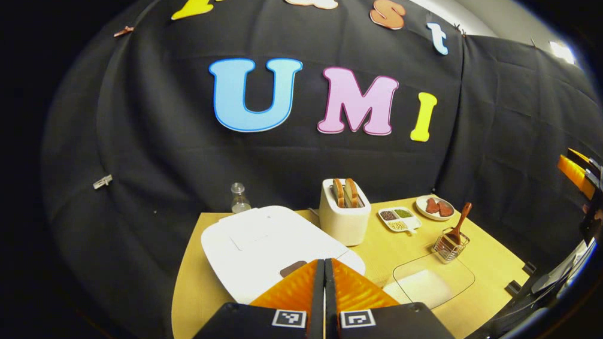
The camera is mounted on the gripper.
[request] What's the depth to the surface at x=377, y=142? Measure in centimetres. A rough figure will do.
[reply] The estimated depth of the surface at x=377, y=142 from the camera is 80 cm.
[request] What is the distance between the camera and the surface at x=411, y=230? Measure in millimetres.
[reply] The surface at x=411, y=230 appears at a camera distance of 587 mm.
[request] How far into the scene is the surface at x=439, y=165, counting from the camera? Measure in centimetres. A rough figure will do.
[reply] The surface at x=439, y=165 is at a depth of 95 cm.
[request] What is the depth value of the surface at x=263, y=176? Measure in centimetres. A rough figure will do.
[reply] The estimated depth of the surface at x=263, y=176 from the camera is 73 cm.
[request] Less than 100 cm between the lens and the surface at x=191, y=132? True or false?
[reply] true
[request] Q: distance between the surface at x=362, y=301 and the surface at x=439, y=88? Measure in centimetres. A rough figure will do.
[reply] The 3D distance between the surface at x=362, y=301 and the surface at x=439, y=88 comes to 111 cm.
